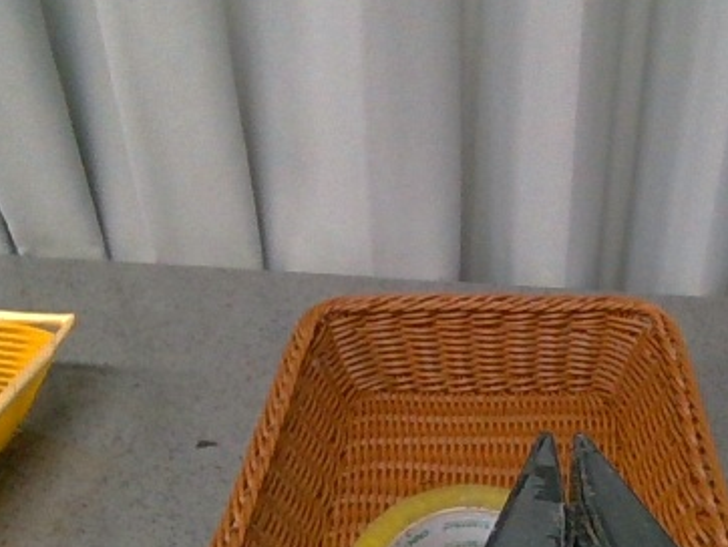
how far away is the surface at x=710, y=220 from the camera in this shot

about 615 mm

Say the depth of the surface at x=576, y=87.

about 576 mm

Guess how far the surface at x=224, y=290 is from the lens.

about 706 mm

